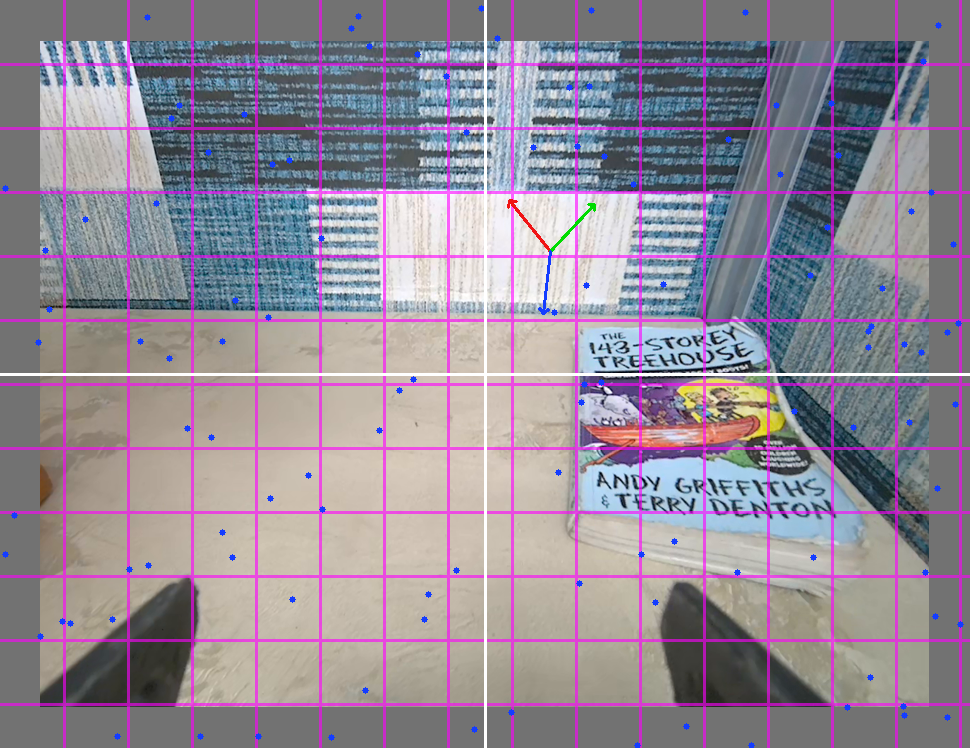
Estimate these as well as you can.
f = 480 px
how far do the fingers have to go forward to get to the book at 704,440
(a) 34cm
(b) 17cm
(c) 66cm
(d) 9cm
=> (b) 17cm
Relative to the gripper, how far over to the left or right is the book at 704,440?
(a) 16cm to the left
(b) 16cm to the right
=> (b) 16cm to the right
